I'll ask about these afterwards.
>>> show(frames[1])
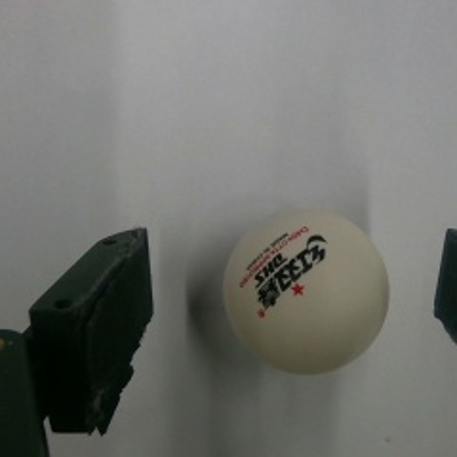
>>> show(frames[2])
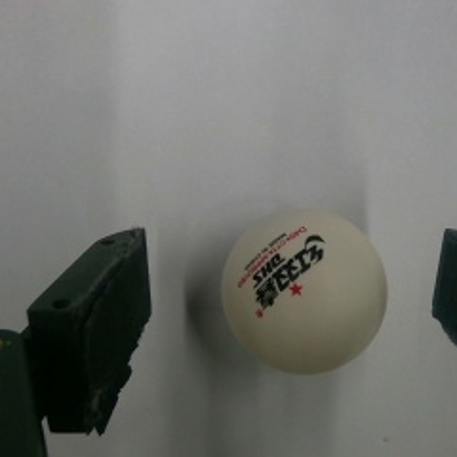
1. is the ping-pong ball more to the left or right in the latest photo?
right
